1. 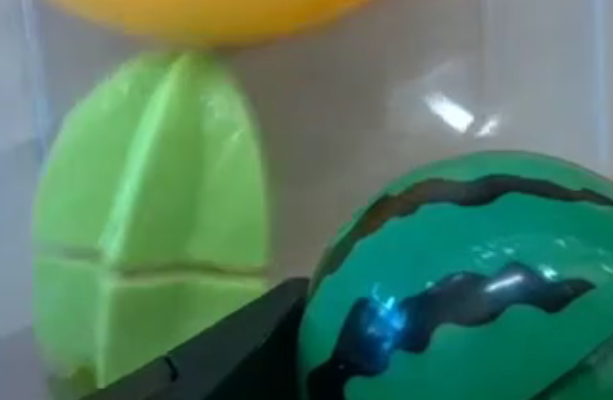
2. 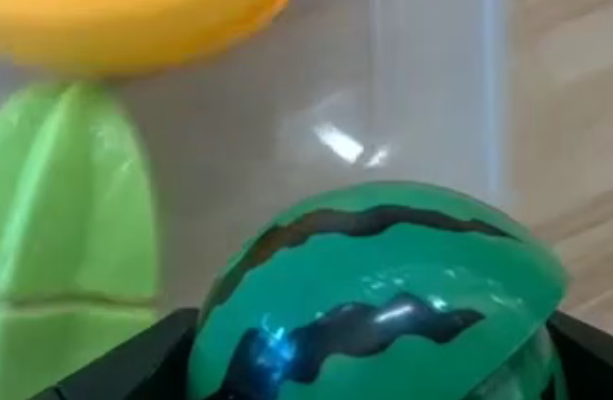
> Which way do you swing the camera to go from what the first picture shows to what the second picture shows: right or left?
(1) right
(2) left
(1) right
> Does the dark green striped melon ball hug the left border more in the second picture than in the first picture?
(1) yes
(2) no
(1) yes
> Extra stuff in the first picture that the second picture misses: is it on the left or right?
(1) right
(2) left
(2) left
